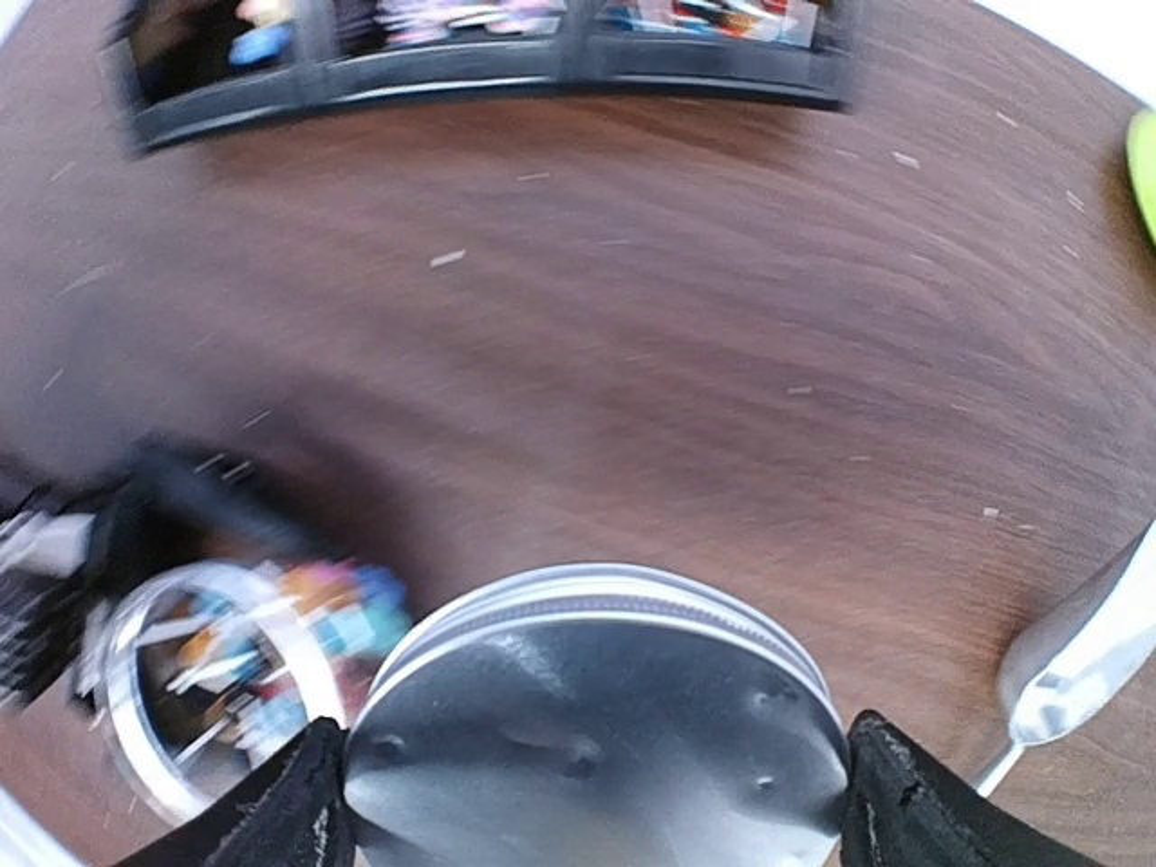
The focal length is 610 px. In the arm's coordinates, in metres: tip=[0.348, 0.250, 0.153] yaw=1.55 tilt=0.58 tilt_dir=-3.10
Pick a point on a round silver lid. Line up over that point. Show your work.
Round silver lid: pixel (580, 714)
Where the gripper would land: (596, 757)
Offset right in the image ≈ -0.001 m
Offset up in the image ≈ 0.013 m
Image right, in the arm's axes = (cos(yaw), sin(yaw)) = (cos(1.55), sin(1.55)) = (0.021, 1.000)
Image up, in the arm's axes = (-sin(yaw), cos(yaw)) = (-1.000, 0.021)
Move = offset right × image right + offset up × image up = -0.001 × (0.021, 1.000) + 0.013 × (-1.000, 0.021) = (-0.013, -0.001) m
New position = tip + move = (0.348, 0.250) + (-0.013, -0.001) = (0.335, 0.249) m
Distance to move = √((-0.013)² + (-0.001)²) = 0.013 m
Lined up before moving (within 0.02 m)? 0.013 < 0.02, so yes
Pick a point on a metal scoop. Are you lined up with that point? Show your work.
Metal scoop: pixel (1070, 663)
Where the gripper would land: (596, 757)
Offset right in the image ≈ 0.185 m
Offset up in the image ≈ -0.026 m, after correcting for the viewing angle (in raw pixels, the point is above the landing spot)
Image right, in the arm's axes = (cos(yaw), sin(yaw)) = (cos(1.55), sin(1.55)) = (0.021, 1.000)
Image up, in the arm's axes = (-sin(yaw), cos(yaw)) = (-1.000, 0.021)
Move = offset right × image right + offset up × image up = 0.185 × (0.021, 1.000) + (-0.026) × (-1.000, 0.021) = (0.030, 0.184) m
New position = tip + move = (0.348, 0.250) + (0.030, 0.184) = (0.378, 0.434) m
Distance to move = √(0.030² + 0.184²) = 0.186 m
Lined up (within 0.02 m)? 0.186 ≥ 0.02, so no
